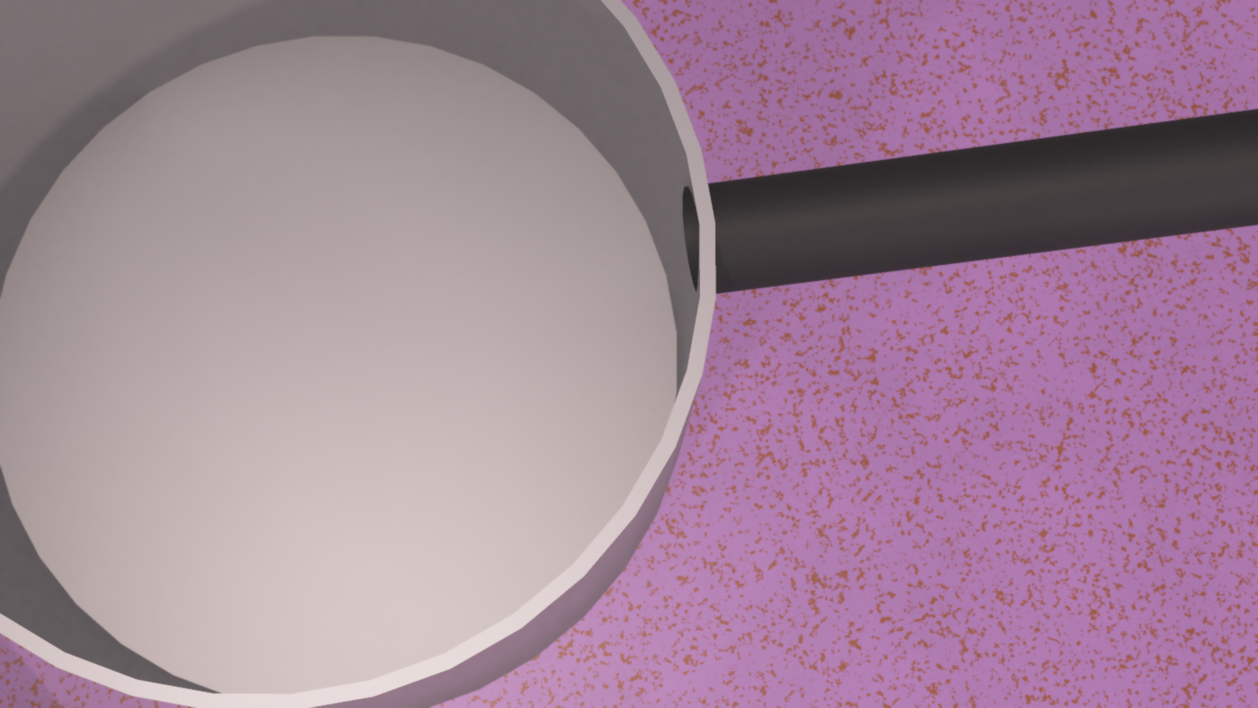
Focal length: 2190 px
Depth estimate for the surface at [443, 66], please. Approx. 52.0 cm
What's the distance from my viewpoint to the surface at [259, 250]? Approx. 51.0 cm
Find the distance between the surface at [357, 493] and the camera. Approx. 49.8 cm
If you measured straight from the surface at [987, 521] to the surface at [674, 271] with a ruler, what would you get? Approx. 9.3 cm
